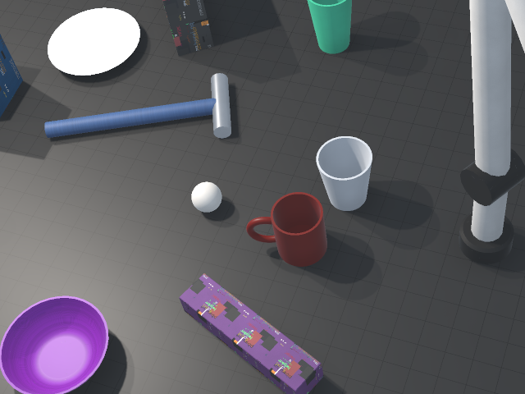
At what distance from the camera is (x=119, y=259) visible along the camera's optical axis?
4.209 ft

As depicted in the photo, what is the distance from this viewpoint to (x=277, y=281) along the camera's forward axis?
1.229 metres

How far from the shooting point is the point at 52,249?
1308 mm

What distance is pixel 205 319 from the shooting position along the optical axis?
1170 millimetres

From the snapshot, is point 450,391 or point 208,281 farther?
point 208,281

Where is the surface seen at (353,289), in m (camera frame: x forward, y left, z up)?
(1.207, -0.119, -0.121)

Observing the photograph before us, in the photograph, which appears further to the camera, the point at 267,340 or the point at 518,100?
the point at 518,100

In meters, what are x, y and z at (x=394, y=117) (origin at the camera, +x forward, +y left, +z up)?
(1.369, -0.195, 0.117)

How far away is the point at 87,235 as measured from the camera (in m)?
1.315

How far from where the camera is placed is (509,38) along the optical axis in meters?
0.932

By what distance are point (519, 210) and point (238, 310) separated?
40.5 cm

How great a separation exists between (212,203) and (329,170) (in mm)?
168

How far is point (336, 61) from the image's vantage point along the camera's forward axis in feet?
4.764

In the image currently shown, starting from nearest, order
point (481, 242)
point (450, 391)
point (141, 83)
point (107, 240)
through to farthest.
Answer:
point (450, 391) → point (481, 242) → point (107, 240) → point (141, 83)

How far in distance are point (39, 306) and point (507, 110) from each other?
0.643 metres

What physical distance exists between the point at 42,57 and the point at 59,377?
1.966ft

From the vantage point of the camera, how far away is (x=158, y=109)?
1.406m
